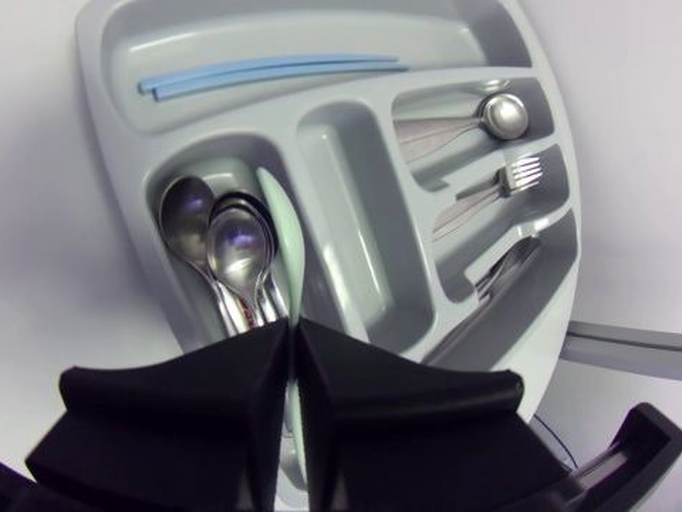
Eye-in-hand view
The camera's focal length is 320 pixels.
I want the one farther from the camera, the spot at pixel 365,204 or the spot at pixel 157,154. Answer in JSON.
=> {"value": "spot at pixel 365,204"}
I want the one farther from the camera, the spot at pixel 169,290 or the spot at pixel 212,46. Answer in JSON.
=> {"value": "spot at pixel 212,46"}
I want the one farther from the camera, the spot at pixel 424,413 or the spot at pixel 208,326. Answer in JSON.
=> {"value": "spot at pixel 208,326"}
